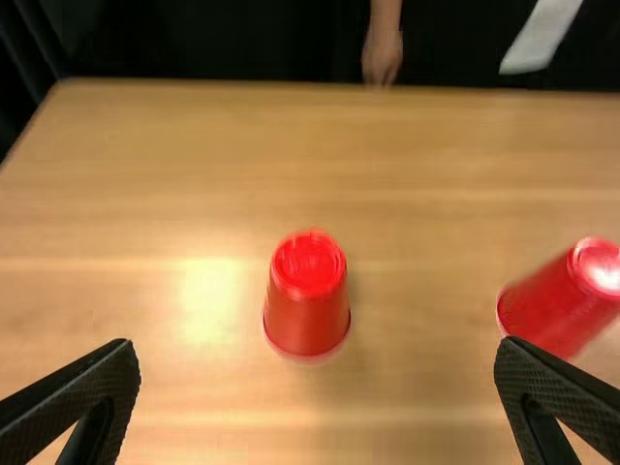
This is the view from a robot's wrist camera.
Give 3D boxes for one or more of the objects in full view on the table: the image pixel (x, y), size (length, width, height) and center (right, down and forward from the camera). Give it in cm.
red plastic cup: [306, 311]; [7.4, 7.3, 11.3]; [-0.6, 6.8, 35.1] cm

